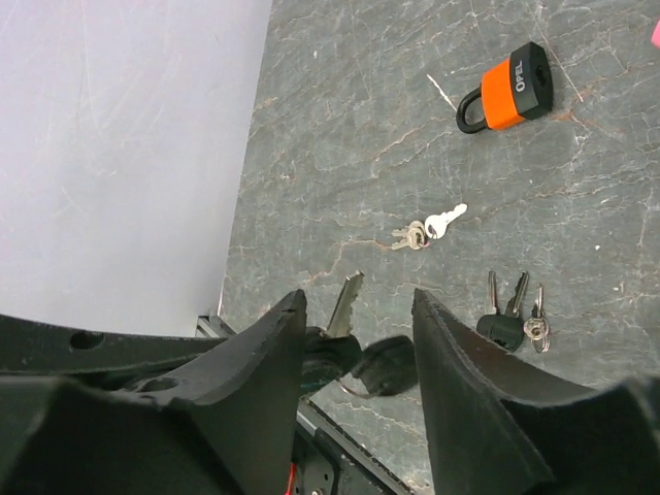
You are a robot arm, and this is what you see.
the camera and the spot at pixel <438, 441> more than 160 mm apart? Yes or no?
No
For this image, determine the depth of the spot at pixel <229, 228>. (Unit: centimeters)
About 74.9 cm
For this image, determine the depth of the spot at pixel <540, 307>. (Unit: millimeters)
About 274 mm
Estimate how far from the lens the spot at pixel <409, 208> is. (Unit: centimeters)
About 37.9 cm
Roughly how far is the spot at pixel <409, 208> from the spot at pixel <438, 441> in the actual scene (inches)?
About 11.9 in
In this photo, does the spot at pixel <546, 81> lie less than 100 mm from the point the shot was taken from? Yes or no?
No
